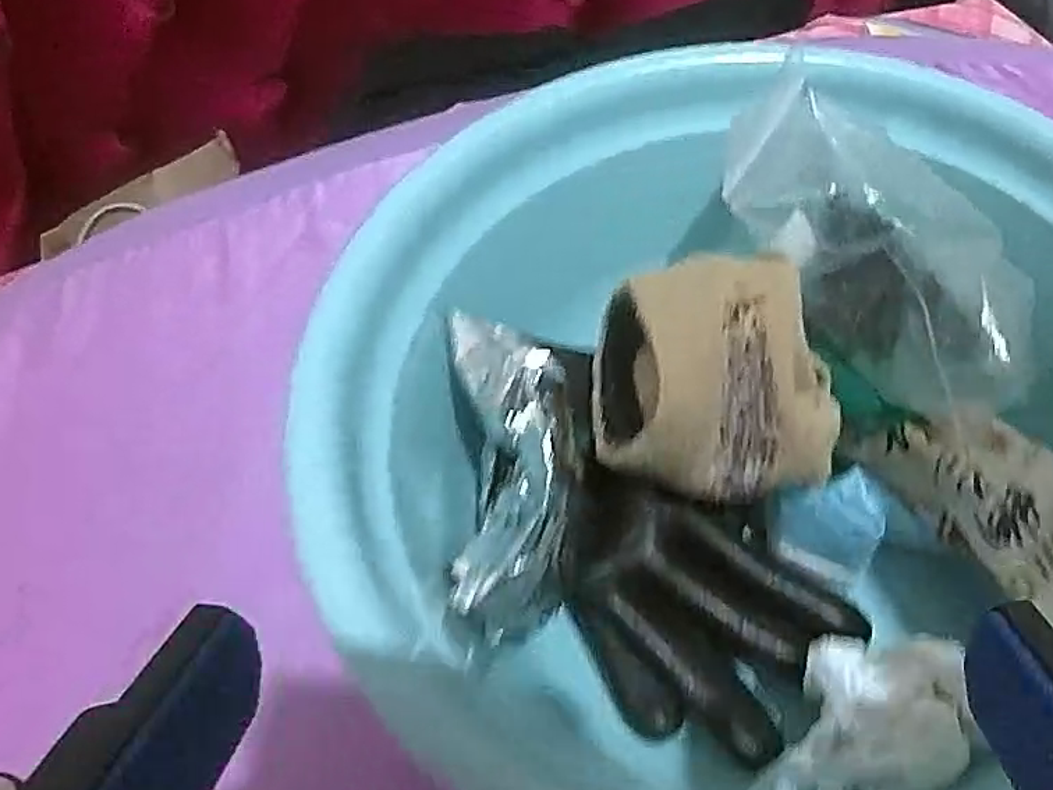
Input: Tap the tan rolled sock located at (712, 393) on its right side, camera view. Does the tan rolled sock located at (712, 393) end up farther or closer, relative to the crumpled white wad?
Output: Farther.
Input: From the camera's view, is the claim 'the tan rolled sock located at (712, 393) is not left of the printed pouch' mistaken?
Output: Yes.
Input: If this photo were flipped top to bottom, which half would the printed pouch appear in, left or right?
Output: Right.
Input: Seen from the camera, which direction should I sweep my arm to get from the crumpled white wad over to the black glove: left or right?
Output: Left.
